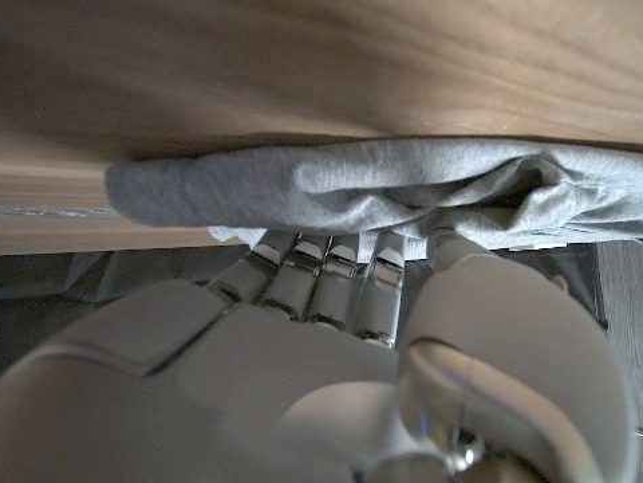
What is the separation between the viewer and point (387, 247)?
120 millimetres

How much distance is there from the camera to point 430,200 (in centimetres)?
11.3

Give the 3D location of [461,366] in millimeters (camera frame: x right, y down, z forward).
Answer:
(24, 19, 47)

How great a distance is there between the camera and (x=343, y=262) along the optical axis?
0.115 m

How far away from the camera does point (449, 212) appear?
0.117 metres

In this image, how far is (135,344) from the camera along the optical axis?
0.212 ft

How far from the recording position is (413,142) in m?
0.099

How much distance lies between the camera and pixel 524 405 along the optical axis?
0.044m

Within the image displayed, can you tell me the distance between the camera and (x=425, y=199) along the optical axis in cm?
11.3

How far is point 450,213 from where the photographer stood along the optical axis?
0.383 ft

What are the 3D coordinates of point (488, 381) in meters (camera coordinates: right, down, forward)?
(0.028, 0.021, 0.046)
